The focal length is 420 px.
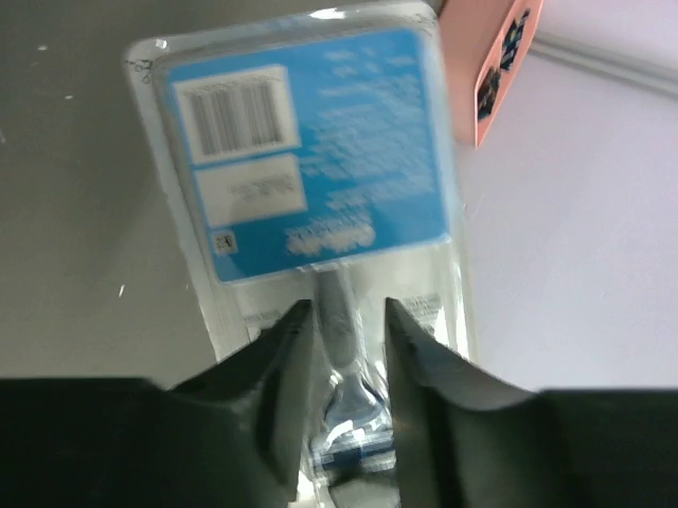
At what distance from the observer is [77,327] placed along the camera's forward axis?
24.0cm

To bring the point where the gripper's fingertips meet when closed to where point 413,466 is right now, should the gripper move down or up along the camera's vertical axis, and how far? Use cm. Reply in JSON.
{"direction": "down", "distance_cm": 2.0}

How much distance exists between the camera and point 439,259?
139mm

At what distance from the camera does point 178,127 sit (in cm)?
12.0

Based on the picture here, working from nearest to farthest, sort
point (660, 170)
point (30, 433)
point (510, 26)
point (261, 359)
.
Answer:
point (30, 433)
point (261, 359)
point (510, 26)
point (660, 170)

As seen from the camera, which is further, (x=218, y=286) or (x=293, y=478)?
(x=218, y=286)

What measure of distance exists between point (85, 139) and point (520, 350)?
730mm

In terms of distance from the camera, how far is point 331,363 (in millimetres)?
142

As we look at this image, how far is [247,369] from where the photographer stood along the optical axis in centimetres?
8.4

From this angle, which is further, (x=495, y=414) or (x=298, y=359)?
(x=298, y=359)

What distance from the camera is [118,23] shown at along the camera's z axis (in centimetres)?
18.2

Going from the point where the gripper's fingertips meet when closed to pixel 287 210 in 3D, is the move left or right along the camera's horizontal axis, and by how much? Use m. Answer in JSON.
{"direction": "left", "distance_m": 0.018}

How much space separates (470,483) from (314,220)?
0.289 feet

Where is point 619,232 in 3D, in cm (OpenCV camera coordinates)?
(47.5, -3.9, 70.8)

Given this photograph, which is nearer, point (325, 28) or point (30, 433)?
point (30, 433)

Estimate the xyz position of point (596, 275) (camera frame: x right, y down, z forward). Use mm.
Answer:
(438, 36, 711)

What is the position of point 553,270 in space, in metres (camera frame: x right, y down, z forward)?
(0.372, 0.028, 0.731)

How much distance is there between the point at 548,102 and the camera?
0.763 metres

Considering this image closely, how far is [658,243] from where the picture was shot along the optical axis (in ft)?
2.264

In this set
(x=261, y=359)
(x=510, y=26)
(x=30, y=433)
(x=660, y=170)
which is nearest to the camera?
(x=30, y=433)

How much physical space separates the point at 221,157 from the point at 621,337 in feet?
2.549

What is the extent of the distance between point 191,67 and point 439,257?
9.5cm

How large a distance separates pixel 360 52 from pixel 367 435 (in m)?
0.131

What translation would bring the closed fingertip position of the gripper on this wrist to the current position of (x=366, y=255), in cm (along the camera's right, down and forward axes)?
(0.6, -1.9, -1.7)

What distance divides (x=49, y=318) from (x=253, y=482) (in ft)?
0.688

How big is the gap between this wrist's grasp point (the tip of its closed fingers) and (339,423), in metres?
0.042

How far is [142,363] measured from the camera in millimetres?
311
